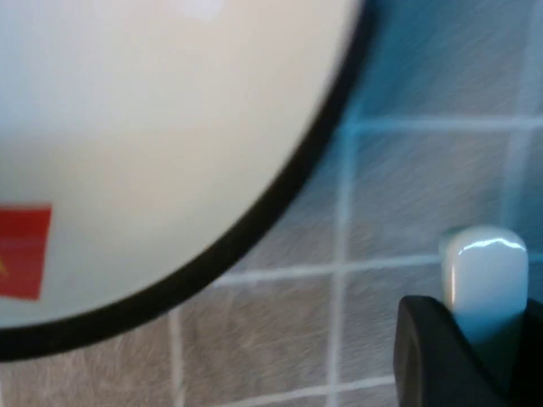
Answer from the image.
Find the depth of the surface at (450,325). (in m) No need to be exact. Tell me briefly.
Roughly 0.10 m.

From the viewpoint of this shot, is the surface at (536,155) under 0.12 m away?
nope

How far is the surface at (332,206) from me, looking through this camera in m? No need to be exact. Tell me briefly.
I'd estimate 0.15 m.

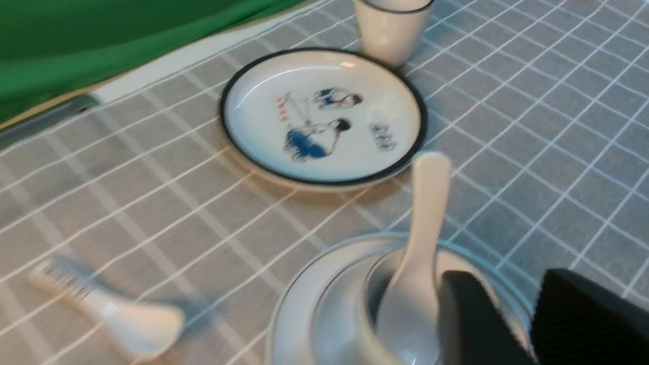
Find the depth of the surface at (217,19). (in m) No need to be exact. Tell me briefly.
Roughly 0.52 m.

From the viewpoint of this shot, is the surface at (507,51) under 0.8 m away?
yep

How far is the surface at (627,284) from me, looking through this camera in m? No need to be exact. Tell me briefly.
I'd estimate 0.35 m.

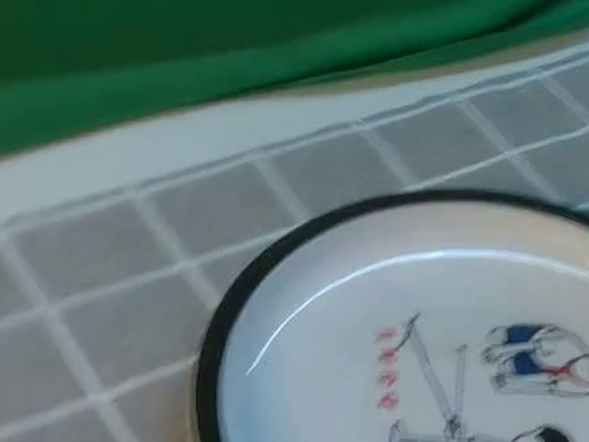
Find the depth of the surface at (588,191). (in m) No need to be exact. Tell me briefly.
Roughly 0.49 m.

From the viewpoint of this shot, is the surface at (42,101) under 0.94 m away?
yep

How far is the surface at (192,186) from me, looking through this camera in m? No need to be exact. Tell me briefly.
I'd estimate 0.46 m.

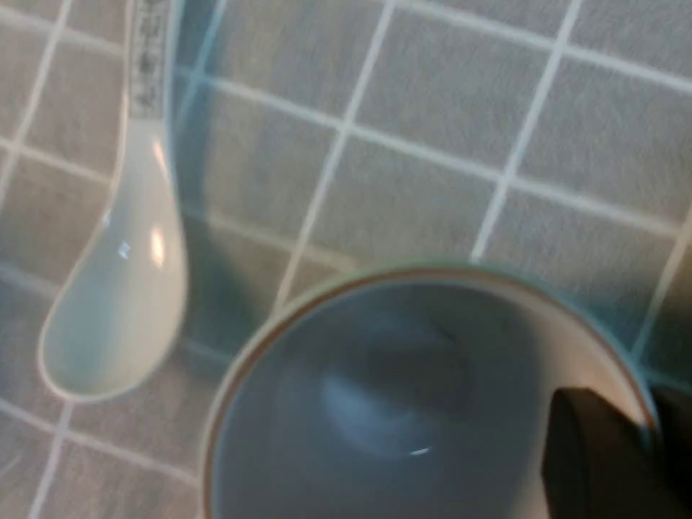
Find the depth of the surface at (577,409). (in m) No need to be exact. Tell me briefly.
Roughly 0.10 m.

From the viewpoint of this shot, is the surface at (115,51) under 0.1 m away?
nope

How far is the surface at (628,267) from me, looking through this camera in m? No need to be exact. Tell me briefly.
I'd estimate 0.17 m.

